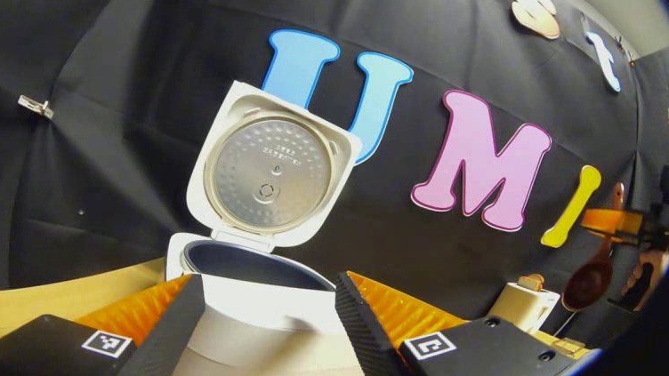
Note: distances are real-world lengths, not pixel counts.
The Euclidean distance from the spot at pixel 290,35 to the spot at pixel 400,70 measures 27 cm.
Straight-line distance, the spot at pixel 411,196 to the spot at pixel 245,195: 37 cm.
Relative to the camera, the spot at pixel 244,47 sits at a depth of 56 cm.
The photo places the spot at pixel 411,196 at a depth of 61 cm.
